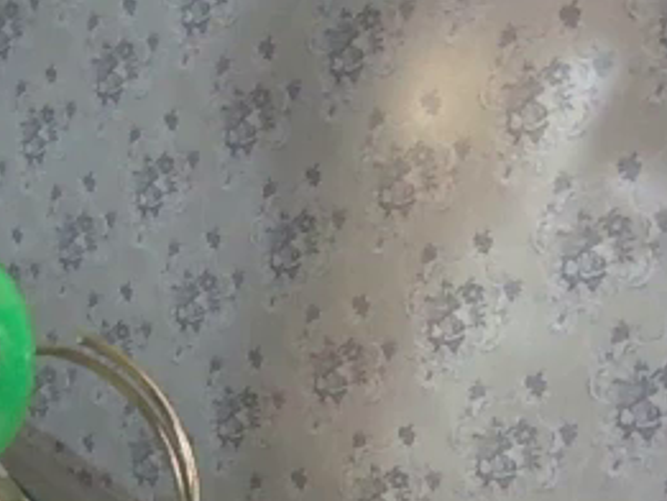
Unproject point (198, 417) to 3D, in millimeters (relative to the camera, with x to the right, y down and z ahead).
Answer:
(-97, 120, 709)

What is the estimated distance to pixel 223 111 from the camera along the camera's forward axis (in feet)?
2.23

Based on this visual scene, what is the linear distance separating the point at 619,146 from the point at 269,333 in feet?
0.80

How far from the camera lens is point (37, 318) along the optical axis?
771 millimetres

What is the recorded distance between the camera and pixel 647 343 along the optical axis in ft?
1.89

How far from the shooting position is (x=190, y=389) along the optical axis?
0.71m

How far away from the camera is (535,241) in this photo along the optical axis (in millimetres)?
598

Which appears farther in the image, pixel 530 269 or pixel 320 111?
pixel 320 111

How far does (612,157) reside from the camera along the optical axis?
0.58 metres

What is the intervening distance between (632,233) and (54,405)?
446 millimetres

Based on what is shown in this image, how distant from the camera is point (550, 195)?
23.28 inches

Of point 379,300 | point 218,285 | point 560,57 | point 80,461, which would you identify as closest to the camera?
point 560,57

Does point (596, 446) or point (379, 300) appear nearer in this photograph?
point (596, 446)

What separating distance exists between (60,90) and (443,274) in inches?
12.73

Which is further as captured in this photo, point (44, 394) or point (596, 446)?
point (44, 394)

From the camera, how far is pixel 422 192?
0.62m

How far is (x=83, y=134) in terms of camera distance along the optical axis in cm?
73.5

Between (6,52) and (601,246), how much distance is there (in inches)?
18.21

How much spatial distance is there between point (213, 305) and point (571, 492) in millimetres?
261

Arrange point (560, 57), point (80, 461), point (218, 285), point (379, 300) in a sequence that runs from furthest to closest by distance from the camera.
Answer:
point (80, 461)
point (218, 285)
point (379, 300)
point (560, 57)

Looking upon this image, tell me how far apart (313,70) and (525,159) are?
14.5 cm

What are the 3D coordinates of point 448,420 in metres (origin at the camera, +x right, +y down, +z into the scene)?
(0.069, 0.105, 0.626)

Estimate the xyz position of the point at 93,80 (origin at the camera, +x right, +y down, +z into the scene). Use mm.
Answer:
(-176, -125, 726)
